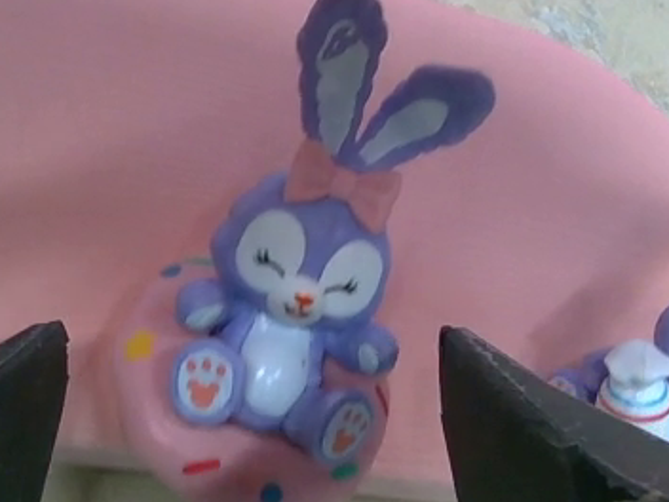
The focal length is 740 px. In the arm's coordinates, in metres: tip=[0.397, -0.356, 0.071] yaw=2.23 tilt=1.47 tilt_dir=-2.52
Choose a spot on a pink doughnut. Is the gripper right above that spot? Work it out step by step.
Pink doughnut: at (219, 461)
Spot straight below the gripper: (250, 345)
Offset right in the picture ≈ -0.004 m
Offset up in the picture ≈ -0.021 m
Picture right, in the arm's axes = (cos(yaw), sin(yaw)) = (cos(2.23), sin(2.23)) = (-0.612, 0.790)
Picture up, in the arm's axes = (-sin(yaw), cos(yaw)) = (-0.790, -0.612)
Move = offset right * picture right + offset up * picture up = -0.004 * (-0.612, 0.790) + (-0.021) * (-0.790, -0.612) = (0.019, 0.010) m
Goal = tip + move = (0.397, -0.356) + (0.019, 0.010) = (0.416, -0.346) m
Distance to move = sqrt(0.019^2 + 0.010^2) = 0.021 m
Lined up (within 0.02 m)? 0.021 >= 0.02, so no
